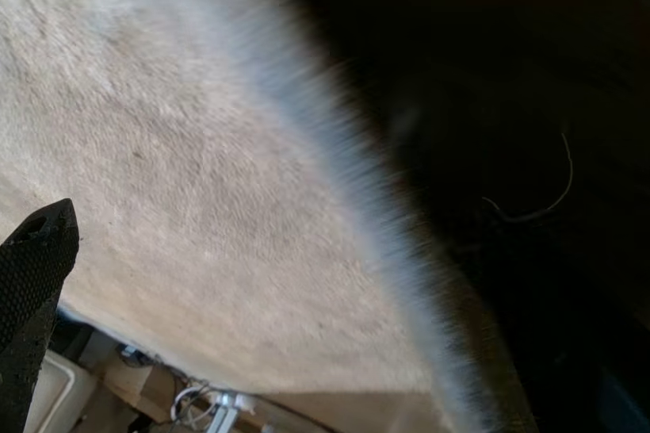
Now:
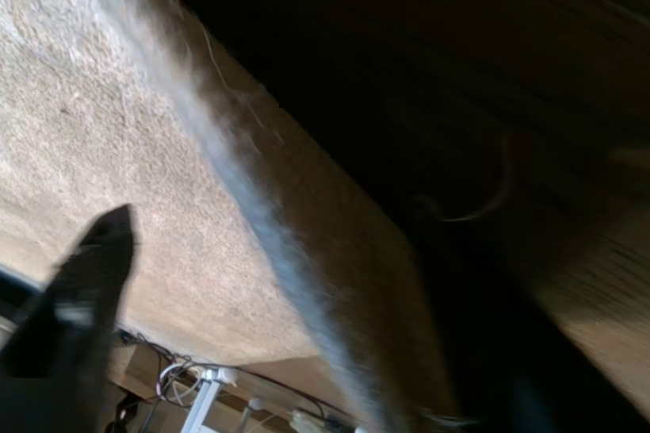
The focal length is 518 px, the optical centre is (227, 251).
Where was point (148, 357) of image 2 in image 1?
[164, 379]
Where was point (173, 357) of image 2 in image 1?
[188, 380]
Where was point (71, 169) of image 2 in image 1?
[129, 205]
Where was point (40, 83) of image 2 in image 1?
[118, 129]
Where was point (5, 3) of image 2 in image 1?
[105, 61]
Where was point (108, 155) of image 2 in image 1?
[172, 196]
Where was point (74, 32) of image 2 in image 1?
[173, 92]
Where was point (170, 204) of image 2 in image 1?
[226, 244]
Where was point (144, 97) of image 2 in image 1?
[228, 151]
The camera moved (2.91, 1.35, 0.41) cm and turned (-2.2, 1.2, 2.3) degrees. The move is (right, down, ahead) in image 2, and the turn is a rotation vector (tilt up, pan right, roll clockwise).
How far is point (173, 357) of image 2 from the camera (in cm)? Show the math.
Same point in image 1: (188, 380)
Lens distortion: small
Corrected for the turn = (188, 380) rotated by (2.2, -1.2, -2.3) degrees = (182, 361)
Shift in x = 182 - 173 = 9 px, too small to triangulate
Estimated depth ~ 159.3 cm
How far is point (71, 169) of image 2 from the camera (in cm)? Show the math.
Same point in image 1: (129, 205)
Lens distortion: small
Corrected for the turn = (129, 205) rotated by (2.2, -1.2, -2.3) degrees = (115, 189)
Shift in x = 115 - 71 = 44 px
Pixels from centre = 115 - 227 = -112 px
Depth = (focal length * move right - pixels from centre * move ahead) / shift = (518 * 2.91 - (-112) * 0.41) / 44 = (1507.38 - (-45.92)) / 44 = 1553.3 / 44 = 35.3 cm
